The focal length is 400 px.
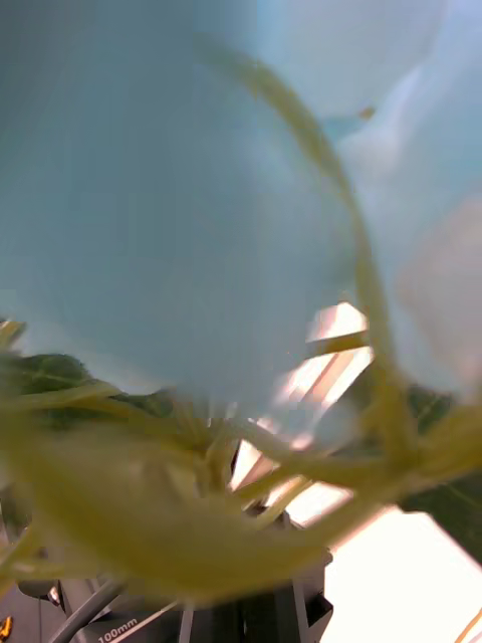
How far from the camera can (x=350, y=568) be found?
38.8 centimetres

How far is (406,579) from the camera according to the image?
1.138ft

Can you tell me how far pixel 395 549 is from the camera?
0.367m

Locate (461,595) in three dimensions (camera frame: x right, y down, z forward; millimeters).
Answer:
(180, 218, 312)

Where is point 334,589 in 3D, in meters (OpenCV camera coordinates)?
(0.098, 0.264, 0.387)

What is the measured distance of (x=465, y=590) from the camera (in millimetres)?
312

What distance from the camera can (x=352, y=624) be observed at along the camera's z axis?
358mm

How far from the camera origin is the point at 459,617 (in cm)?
30.6

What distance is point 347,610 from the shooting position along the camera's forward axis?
14.45 inches

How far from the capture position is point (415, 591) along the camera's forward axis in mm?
336

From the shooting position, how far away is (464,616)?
0.304 m
